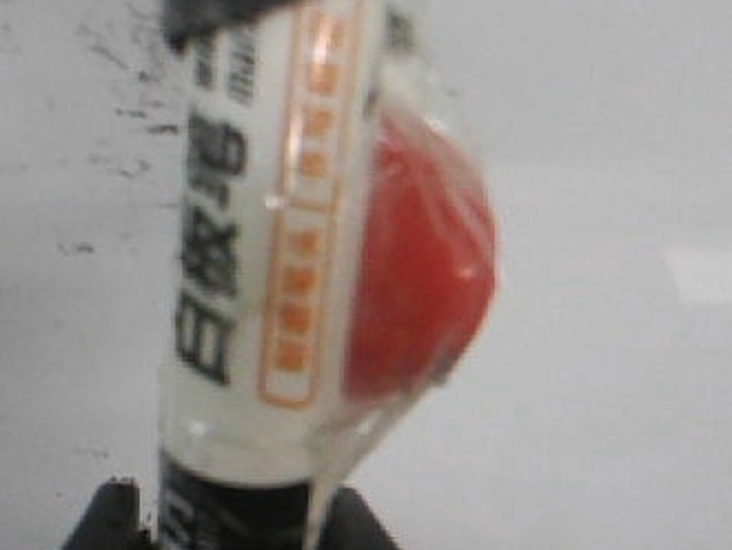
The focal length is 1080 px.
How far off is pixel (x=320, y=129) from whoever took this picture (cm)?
8.5cm
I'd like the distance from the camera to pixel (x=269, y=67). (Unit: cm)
8.3cm
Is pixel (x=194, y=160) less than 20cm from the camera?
yes
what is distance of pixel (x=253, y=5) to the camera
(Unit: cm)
8.1cm
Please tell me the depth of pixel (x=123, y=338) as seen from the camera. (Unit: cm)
22.2cm
